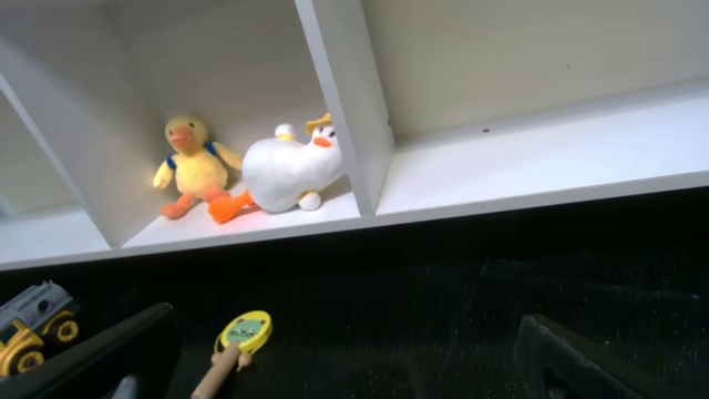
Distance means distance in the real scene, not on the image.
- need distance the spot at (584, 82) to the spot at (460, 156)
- 0.180 m or so.
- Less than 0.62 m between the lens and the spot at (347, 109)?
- yes
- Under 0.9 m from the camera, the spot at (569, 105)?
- yes
